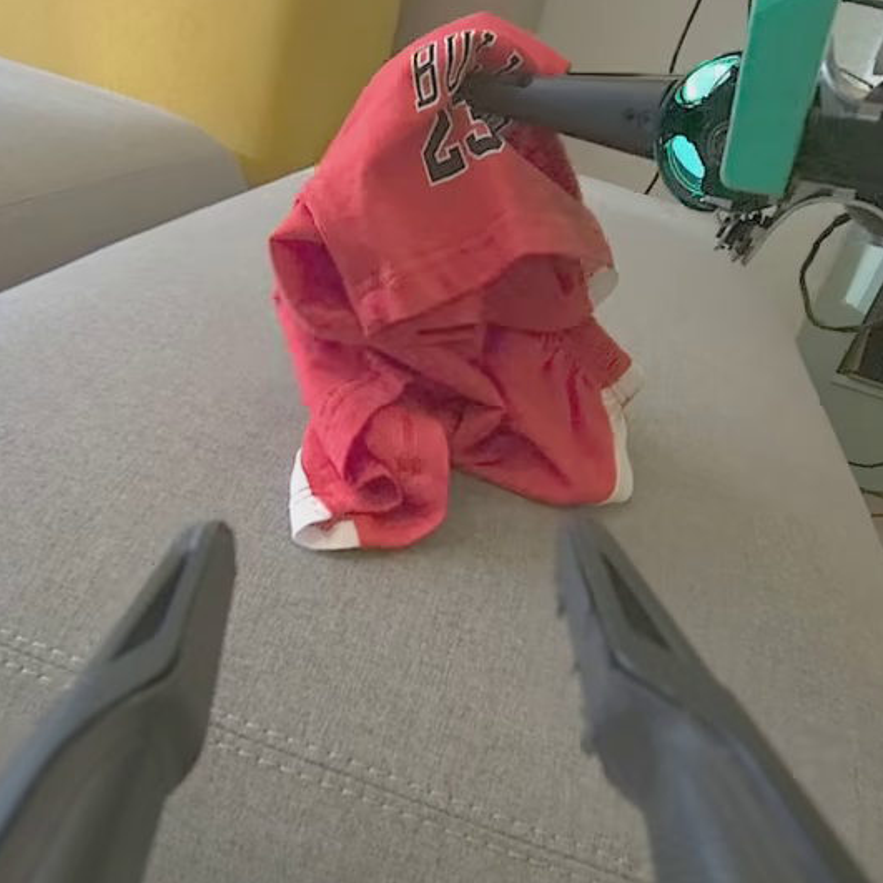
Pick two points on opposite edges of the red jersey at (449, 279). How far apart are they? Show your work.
Actual size ≈ 16.6 cm
Opposite edges: (430, 32), (464, 473)
Size in pixels = √((464 - 430)² + (473 - 32)²) = 442 px
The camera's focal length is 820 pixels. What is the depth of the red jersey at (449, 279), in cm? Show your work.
Depth = focal length · actual size / size in pixels = 820 · 16.6 / 442 = 30.8 cm
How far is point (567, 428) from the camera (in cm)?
33.5
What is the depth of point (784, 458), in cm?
43.8
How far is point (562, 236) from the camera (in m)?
0.30
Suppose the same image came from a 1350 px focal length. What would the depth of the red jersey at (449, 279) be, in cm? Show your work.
Depth = focal length · actual size / size in pixels = 1350 · 16.6 / 442 = 50.7 cm
